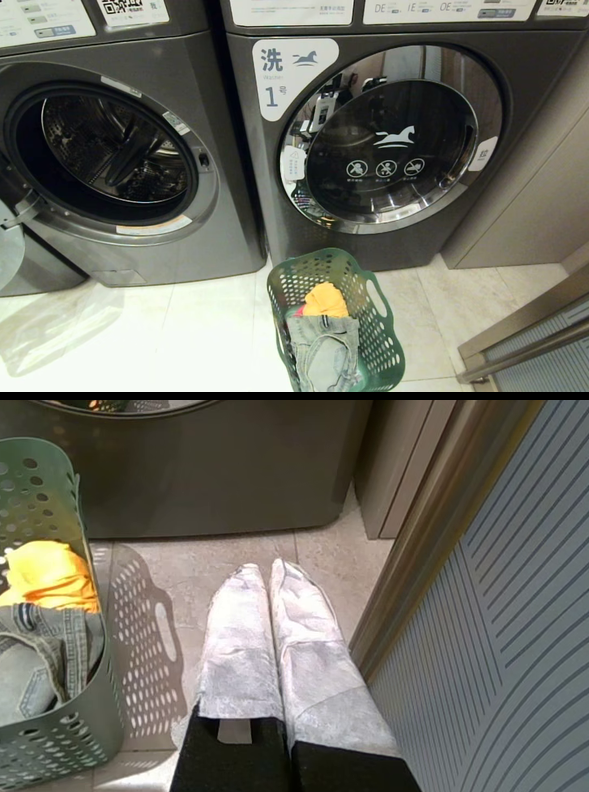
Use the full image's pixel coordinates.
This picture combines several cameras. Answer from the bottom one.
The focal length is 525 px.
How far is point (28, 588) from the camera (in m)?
0.76
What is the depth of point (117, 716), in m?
0.65
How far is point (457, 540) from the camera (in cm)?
41.5
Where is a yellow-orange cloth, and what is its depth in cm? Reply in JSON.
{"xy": [47, 578], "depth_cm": 76.2}
